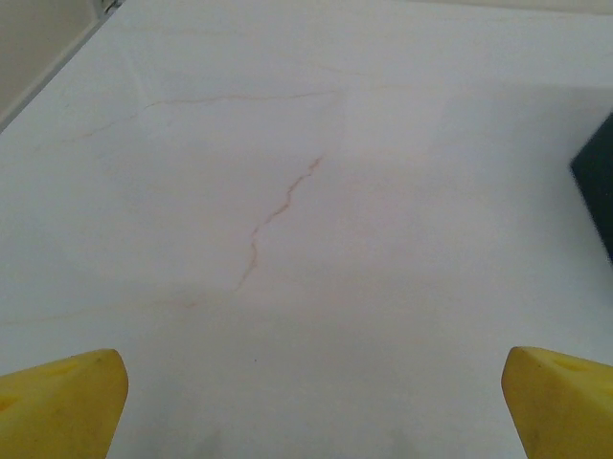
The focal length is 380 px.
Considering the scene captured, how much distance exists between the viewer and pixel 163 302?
0.17 metres

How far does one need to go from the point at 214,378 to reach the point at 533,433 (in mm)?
114

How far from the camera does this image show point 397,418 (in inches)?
5.69

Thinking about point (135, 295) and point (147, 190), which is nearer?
point (135, 295)

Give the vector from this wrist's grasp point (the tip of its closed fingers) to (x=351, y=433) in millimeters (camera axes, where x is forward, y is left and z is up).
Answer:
(48, -15, -43)

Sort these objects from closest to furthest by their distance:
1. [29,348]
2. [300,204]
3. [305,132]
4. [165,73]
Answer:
[29,348], [300,204], [305,132], [165,73]

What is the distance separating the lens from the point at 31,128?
0.24 m

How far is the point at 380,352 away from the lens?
160 millimetres

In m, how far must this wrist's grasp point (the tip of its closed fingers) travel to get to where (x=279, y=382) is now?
0.07

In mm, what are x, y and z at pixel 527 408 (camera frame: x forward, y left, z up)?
(84, -50, -41)

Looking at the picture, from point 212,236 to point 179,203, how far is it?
31mm

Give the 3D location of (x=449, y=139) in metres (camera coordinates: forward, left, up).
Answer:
(0.238, -0.091, 0.057)

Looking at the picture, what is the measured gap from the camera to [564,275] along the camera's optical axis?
0.18 m

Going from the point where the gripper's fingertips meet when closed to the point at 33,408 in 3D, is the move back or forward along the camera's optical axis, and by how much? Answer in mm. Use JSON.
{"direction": "back", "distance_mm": 28}

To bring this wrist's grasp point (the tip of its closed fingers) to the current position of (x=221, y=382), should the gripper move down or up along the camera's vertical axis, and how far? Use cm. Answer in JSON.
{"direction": "down", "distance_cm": 2.8}

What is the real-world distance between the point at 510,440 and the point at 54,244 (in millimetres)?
223

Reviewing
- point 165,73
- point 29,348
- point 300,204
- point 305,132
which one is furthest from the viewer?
point 165,73

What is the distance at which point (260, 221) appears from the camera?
19.9 cm

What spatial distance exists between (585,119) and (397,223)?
0.543 ft

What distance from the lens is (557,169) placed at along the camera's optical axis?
0.733 feet

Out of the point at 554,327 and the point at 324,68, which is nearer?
the point at 554,327

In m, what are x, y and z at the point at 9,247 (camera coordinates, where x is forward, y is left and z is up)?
(0.190, 0.152, -0.009)

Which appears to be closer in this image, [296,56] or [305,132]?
[305,132]

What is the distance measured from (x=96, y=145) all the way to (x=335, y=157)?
0.490ft

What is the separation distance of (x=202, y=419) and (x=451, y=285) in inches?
4.84

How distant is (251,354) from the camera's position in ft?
0.52

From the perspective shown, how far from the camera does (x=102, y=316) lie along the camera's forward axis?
0.551 feet
